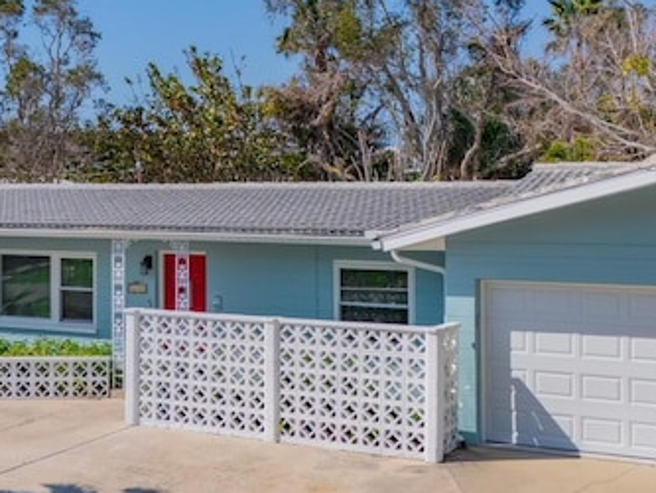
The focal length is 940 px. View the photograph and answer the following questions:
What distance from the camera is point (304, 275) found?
527 inches

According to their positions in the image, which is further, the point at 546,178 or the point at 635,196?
the point at 546,178

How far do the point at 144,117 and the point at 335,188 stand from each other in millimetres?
16257

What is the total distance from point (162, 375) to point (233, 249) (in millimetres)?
2836

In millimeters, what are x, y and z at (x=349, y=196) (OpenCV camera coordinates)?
(343, -827, 15399)

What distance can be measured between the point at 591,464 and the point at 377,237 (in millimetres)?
3399

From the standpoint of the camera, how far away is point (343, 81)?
32103 mm

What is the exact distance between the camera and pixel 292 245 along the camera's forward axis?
44.0 feet

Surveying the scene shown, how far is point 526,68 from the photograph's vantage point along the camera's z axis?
47.8 feet

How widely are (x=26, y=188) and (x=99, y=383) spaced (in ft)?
23.9

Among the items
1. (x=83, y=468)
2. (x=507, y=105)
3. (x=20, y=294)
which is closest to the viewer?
(x=83, y=468)

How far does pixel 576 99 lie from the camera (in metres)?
12.7

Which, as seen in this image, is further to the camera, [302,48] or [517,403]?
[302,48]

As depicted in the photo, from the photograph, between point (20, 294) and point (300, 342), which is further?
point (20, 294)

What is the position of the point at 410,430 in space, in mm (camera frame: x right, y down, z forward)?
(872, 1968, 10290)

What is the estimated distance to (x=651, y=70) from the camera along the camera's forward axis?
27.5ft

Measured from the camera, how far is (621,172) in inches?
382

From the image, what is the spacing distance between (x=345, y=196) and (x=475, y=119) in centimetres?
1794

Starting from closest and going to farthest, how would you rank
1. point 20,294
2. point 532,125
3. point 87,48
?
point 20,294 < point 532,125 < point 87,48

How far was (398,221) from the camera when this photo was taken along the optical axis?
12.6 meters

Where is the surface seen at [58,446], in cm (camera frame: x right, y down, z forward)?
(-305, 226, 1049)

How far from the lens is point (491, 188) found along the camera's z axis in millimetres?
14741

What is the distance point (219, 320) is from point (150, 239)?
301cm
